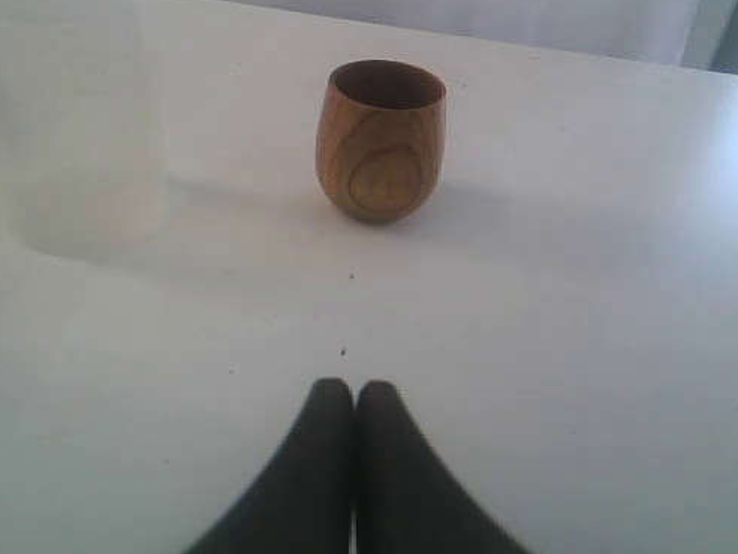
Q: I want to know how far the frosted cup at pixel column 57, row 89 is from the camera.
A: 32.2cm.
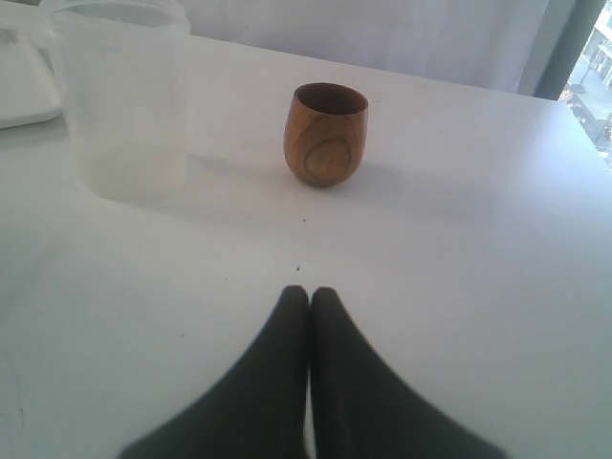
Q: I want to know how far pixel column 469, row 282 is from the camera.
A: 35.8cm.
